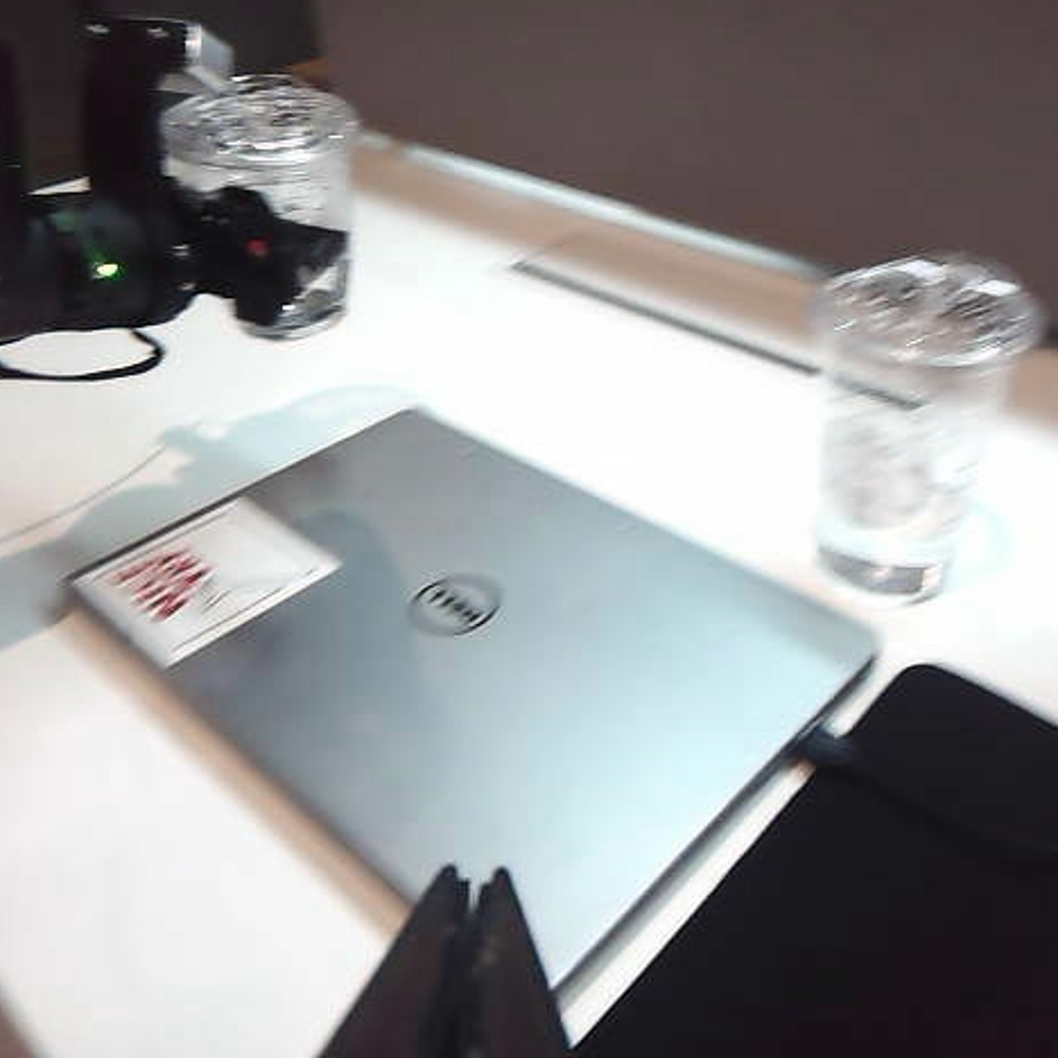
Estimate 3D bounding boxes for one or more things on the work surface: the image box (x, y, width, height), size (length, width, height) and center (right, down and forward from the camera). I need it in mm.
1. silver laptop: [72, 411, 801, 572]; [313, 217, 20]; [-34, 47, 482] mm

